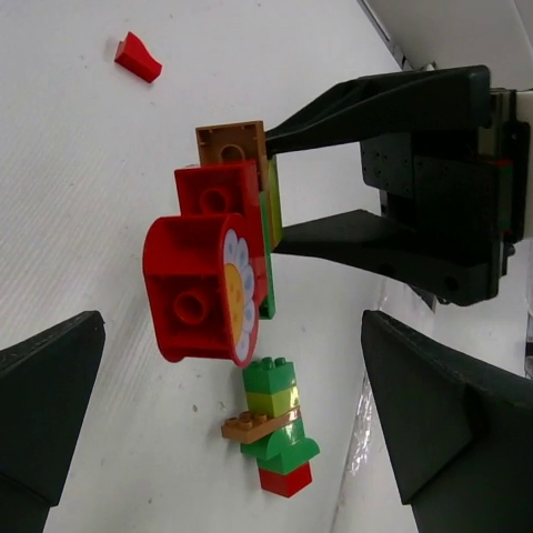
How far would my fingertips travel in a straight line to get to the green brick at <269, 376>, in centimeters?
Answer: 21.7cm
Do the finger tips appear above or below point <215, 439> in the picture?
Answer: Above
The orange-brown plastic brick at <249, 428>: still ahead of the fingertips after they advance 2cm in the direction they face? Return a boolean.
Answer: True
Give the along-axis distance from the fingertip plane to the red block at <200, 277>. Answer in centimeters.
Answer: 1.6cm
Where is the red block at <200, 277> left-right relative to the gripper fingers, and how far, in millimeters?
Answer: Left: 11mm
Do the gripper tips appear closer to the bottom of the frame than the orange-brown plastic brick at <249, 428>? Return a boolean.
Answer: False
